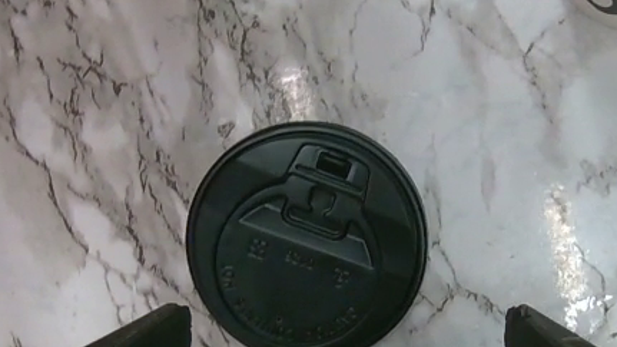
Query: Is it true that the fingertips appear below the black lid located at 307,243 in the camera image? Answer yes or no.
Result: Yes
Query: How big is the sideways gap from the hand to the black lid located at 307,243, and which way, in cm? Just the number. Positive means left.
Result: +1.6
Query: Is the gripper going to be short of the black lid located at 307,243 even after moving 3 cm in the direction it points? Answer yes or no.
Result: Yes
